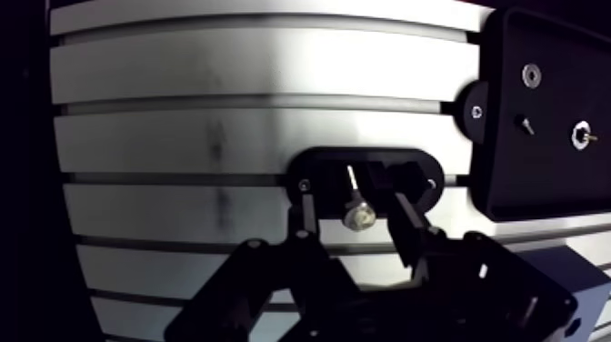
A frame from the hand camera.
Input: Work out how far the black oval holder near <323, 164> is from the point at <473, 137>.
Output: Best guess: 10.2 cm.
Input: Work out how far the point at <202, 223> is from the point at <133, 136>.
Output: Best guess: 7.4 cm.
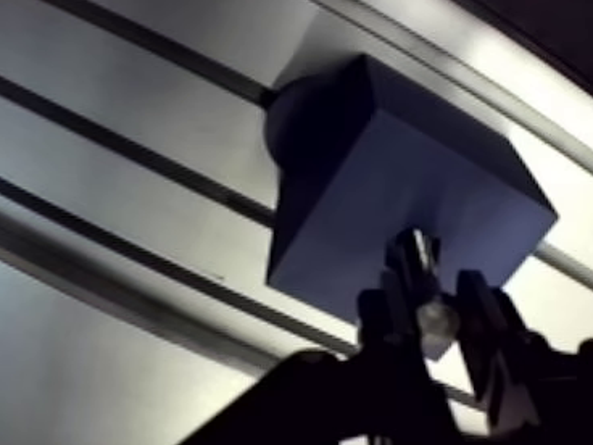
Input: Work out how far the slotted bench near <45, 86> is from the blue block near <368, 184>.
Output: Best guess: 15.4 cm.
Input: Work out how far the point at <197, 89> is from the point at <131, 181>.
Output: Best guess: 5.5 cm.
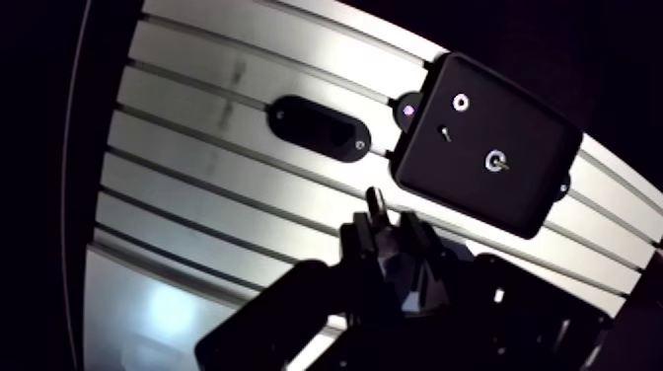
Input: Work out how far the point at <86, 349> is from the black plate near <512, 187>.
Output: Best guess: 61.9 cm.
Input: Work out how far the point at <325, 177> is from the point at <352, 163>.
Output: Best guess: 3.6 cm.
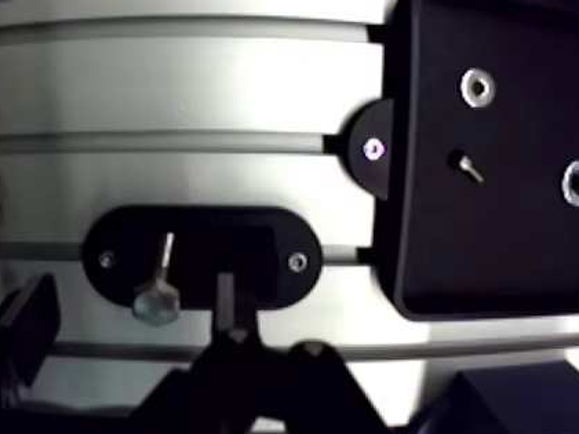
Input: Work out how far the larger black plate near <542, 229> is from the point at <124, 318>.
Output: Best guess: 20.9 cm.
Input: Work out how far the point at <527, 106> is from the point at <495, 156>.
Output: Best guess: 3.0 cm.
